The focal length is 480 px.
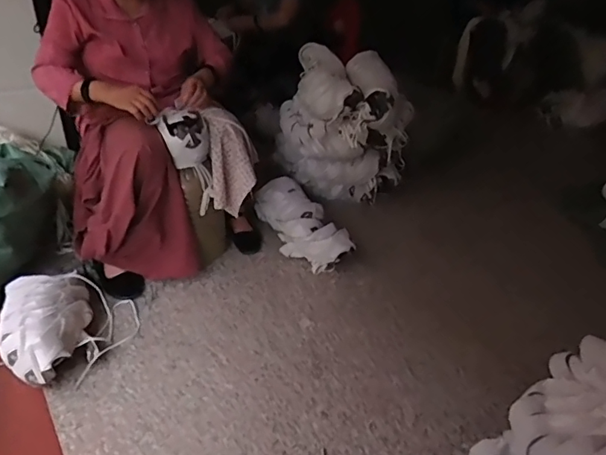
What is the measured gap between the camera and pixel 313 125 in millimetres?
1660

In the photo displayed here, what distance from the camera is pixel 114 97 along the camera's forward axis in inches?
49.99

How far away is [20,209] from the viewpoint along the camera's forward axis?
1.162m

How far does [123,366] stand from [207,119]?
0.685m

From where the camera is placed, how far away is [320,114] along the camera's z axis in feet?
5.391

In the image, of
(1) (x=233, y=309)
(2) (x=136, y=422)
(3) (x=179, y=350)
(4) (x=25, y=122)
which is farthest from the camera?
(4) (x=25, y=122)

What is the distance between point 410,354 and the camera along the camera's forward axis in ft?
3.938

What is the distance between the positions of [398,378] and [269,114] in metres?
1.530

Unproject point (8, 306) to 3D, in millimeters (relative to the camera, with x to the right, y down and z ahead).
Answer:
(-696, 188, 1133)

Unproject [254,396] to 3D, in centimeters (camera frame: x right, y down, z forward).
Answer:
(-11.1, 38.5, 108.7)

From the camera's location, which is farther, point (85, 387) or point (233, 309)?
point (233, 309)

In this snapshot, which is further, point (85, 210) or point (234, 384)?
point (85, 210)

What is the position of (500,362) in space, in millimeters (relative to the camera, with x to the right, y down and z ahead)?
(492, 338, 1188)

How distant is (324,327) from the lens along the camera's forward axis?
128.7 cm

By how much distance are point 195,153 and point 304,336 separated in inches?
22.63

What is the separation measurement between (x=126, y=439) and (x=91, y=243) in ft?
1.742

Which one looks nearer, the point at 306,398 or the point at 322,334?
the point at 306,398

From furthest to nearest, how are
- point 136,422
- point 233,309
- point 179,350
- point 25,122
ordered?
point 25,122 → point 233,309 → point 179,350 → point 136,422

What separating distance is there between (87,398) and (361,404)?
2.008ft

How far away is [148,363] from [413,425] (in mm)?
633

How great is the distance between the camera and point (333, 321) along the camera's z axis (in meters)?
1.306

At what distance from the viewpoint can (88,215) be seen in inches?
52.89

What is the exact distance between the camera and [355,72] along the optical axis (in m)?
1.799
